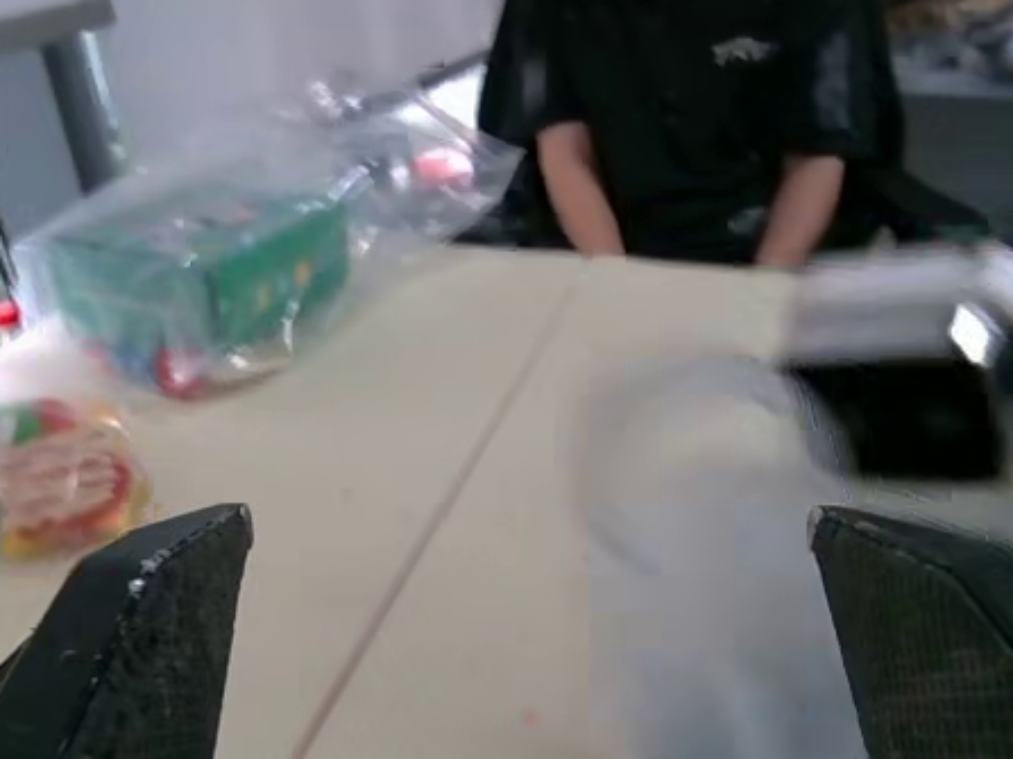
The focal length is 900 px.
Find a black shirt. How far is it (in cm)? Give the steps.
Position in the image: (719, 69)
Edge pixels: (525, 117), (869, 75)
Span in the image = sqrt((869 - 525)^2 + (117 - 75)^2) = 347 px
Physical span ≈ 40.9 cm
Distance = focal length * physical span / span in the image = 900 * 40.9 / 347 = 106.1 cm
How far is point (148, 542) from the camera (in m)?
0.081
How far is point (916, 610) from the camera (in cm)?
8.0
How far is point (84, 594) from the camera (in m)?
0.072
